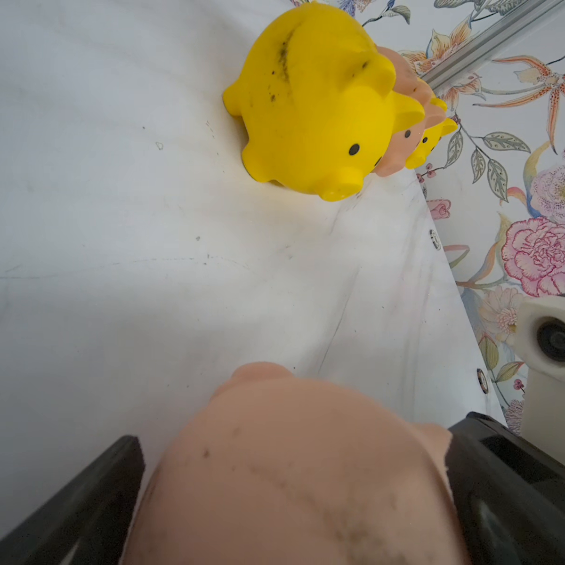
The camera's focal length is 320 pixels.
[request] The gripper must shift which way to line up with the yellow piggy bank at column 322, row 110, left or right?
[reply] right
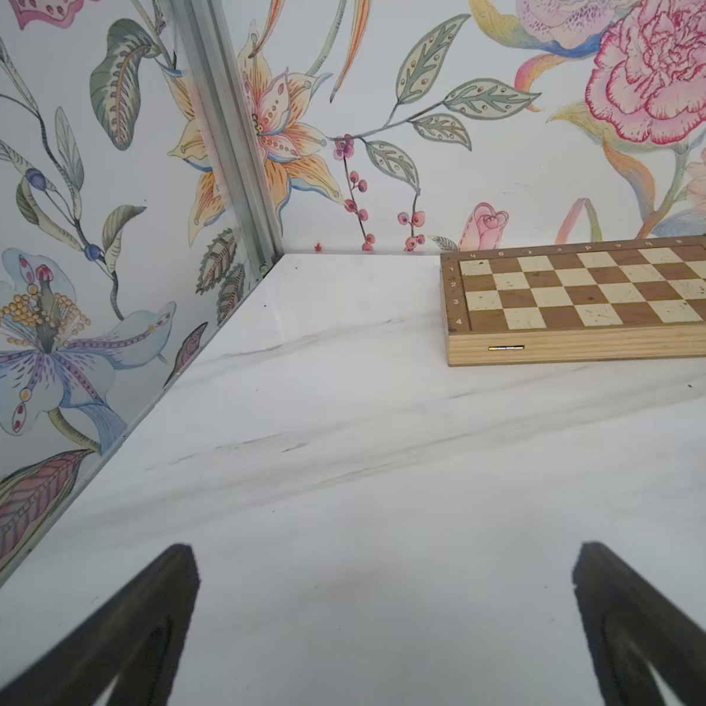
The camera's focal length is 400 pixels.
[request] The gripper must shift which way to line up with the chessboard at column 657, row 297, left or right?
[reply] right
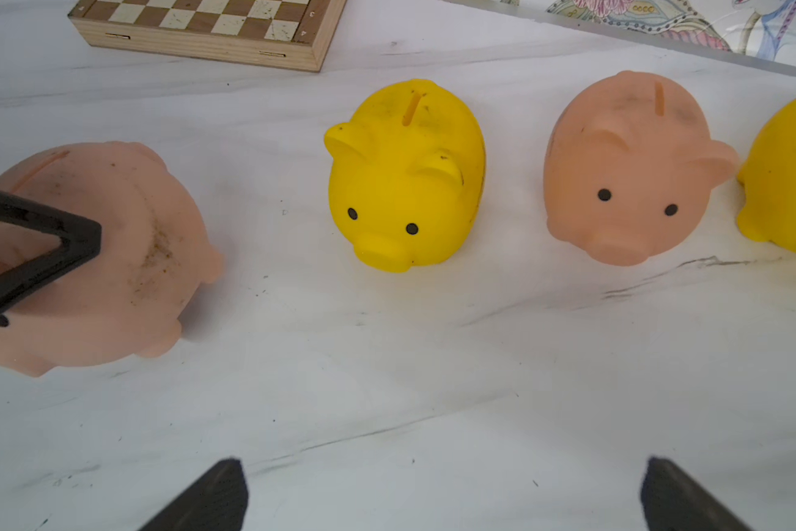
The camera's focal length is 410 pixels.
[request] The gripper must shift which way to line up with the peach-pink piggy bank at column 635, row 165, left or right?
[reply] right
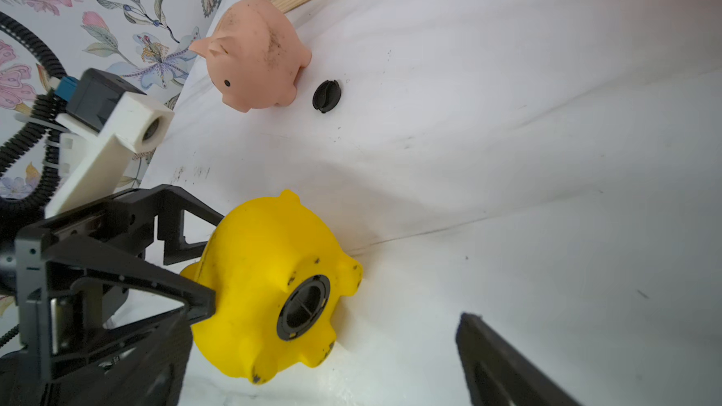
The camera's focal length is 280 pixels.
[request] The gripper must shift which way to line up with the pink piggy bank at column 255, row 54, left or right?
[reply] left
